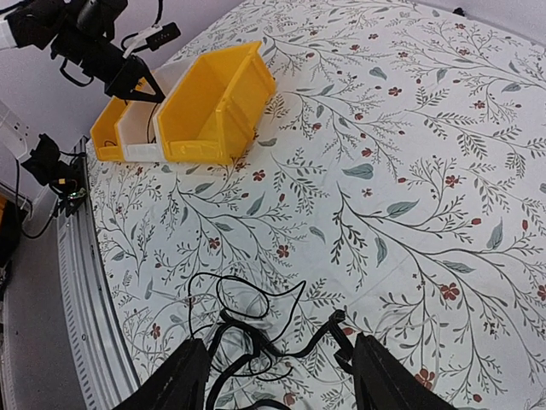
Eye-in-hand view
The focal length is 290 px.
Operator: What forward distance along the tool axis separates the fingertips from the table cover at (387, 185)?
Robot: 0.19 metres.
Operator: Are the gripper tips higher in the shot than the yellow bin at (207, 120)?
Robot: No.
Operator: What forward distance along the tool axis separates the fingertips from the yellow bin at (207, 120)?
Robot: 0.40 metres.
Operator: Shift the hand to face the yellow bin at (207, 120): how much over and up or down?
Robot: 0.11 metres to the left / 0.02 metres up.
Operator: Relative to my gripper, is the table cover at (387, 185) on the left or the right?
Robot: Right.
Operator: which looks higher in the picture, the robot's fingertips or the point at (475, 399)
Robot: The robot's fingertips.
